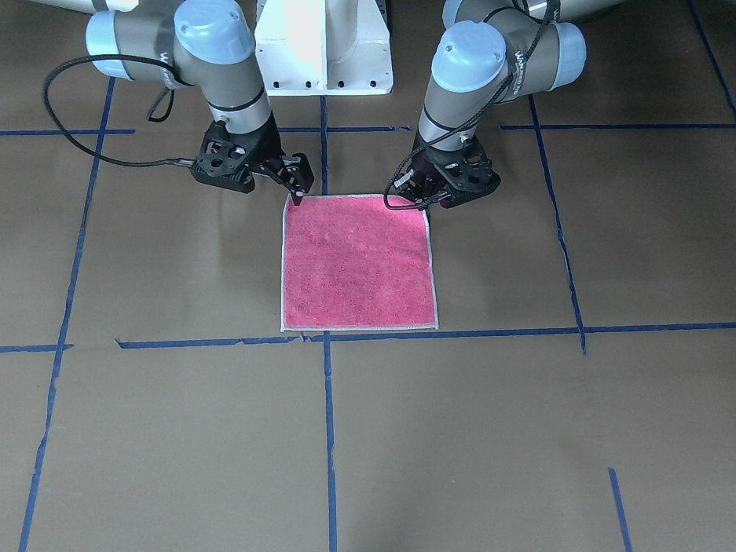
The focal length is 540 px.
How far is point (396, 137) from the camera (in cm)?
99.8
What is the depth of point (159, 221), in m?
0.908
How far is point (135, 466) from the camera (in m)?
0.750
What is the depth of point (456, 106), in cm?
64.6
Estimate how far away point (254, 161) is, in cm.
74.7
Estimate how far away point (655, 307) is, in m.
0.880
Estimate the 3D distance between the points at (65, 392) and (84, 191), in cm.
34.4
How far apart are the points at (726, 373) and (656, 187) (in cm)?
33.9
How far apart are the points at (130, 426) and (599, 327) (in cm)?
72.2
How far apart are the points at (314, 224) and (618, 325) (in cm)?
52.1
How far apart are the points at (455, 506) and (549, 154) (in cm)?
63.6
